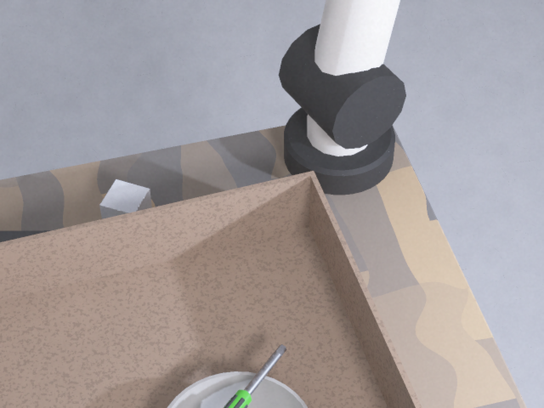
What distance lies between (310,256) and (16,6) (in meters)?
1.620

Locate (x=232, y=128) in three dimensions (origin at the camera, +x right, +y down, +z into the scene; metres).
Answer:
(-0.075, -0.143, 2.363)

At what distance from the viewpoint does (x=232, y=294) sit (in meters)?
1.141

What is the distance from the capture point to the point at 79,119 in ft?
7.819

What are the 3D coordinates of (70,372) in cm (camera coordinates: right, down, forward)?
(-17.5, 14.7, 108.4)

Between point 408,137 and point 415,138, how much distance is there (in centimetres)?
1.3

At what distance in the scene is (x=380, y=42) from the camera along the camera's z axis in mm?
1126

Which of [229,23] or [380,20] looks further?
[229,23]

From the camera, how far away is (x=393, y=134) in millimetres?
1237

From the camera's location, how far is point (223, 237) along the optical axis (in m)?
1.168

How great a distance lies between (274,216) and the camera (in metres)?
1.168

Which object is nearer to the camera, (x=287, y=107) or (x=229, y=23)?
(x=287, y=107)

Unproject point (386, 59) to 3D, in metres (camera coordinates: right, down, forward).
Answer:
(0.229, -0.288, 2.493)

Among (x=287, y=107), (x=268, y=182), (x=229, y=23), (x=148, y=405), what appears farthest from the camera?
(x=229, y=23)

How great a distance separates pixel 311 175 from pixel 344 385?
197mm

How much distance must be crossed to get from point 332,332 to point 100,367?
20.7 centimetres

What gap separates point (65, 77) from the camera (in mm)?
2463

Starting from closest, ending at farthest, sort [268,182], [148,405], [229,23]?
[148,405] < [268,182] < [229,23]

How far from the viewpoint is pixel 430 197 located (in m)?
2.242

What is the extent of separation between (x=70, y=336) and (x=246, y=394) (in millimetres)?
190

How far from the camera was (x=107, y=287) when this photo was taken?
114.7 cm

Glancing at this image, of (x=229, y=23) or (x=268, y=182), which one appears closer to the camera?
(x=268, y=182)

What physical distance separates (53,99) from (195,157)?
4.003ft
